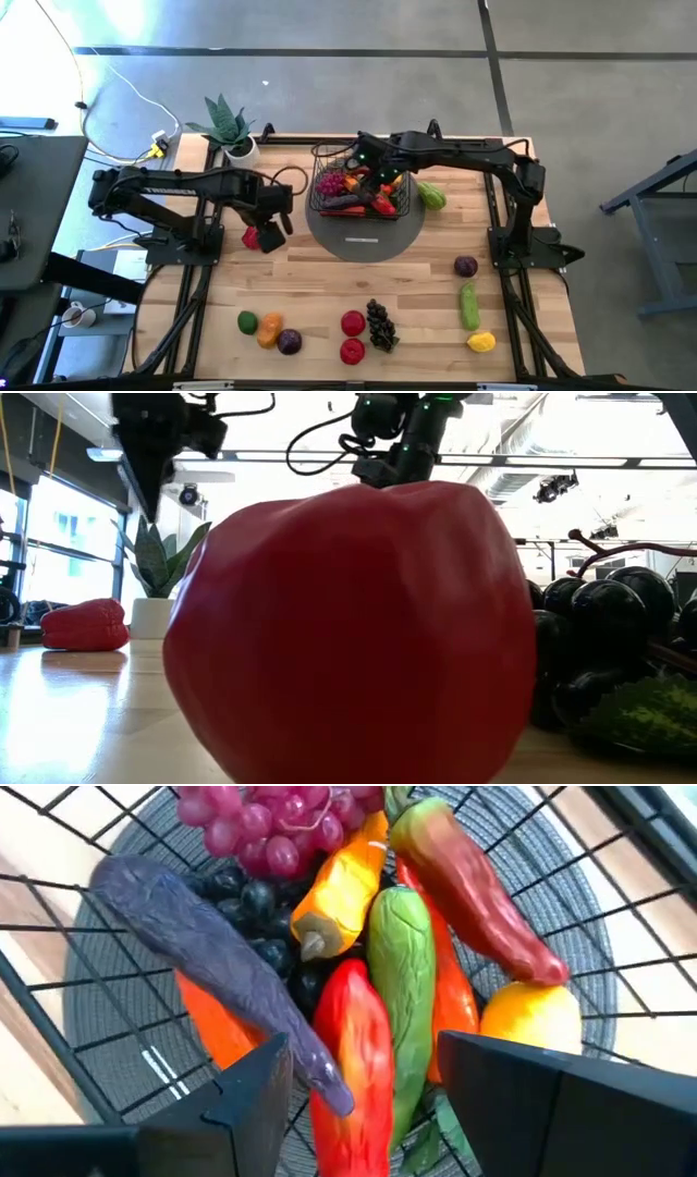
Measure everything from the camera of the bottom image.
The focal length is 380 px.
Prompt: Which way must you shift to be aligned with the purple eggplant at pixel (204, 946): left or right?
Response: left

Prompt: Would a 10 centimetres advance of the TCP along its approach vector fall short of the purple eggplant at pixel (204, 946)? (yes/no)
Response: no

